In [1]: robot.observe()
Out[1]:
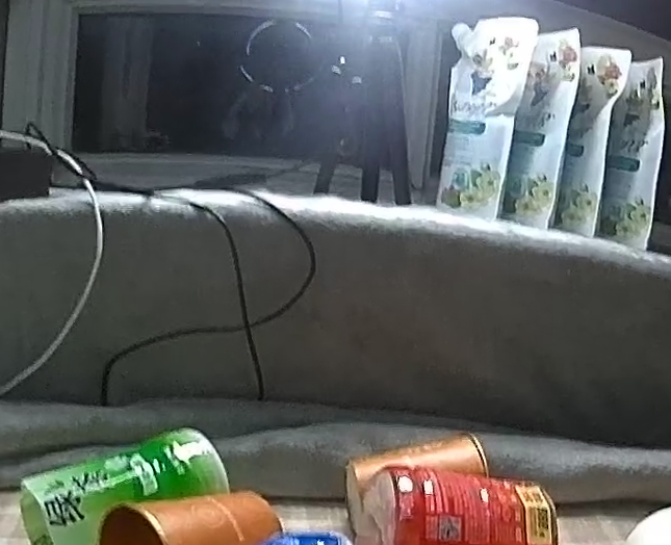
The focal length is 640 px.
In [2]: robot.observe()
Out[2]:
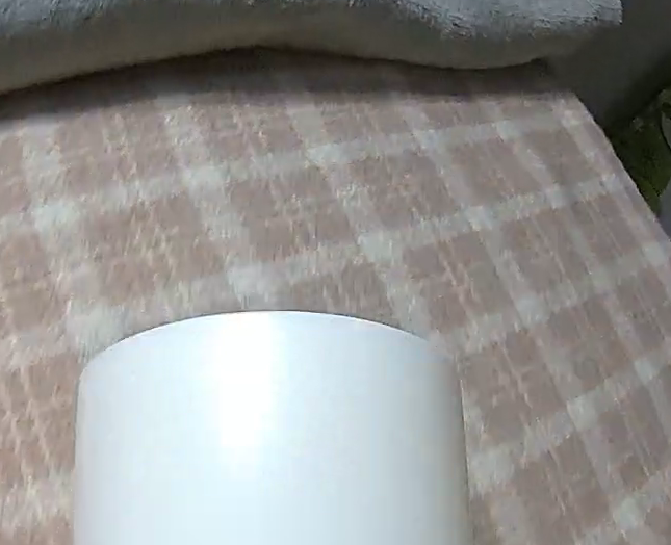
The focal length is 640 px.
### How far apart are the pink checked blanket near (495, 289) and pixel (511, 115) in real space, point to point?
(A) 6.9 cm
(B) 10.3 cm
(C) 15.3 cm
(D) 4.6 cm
B

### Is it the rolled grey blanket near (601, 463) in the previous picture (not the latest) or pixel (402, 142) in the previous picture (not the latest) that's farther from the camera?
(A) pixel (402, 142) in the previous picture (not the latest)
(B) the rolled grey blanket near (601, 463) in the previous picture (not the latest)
A

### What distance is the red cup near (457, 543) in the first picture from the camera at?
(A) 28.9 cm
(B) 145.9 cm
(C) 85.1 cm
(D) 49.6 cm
A

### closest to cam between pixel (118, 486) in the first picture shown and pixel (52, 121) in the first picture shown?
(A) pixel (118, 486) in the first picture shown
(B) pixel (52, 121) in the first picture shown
A

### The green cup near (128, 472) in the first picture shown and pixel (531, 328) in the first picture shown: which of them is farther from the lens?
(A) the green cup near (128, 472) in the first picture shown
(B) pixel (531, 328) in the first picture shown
B

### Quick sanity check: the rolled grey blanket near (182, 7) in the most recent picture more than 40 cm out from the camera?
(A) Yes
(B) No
B

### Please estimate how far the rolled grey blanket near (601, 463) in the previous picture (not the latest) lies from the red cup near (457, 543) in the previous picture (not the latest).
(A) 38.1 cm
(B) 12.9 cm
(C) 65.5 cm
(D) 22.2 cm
D

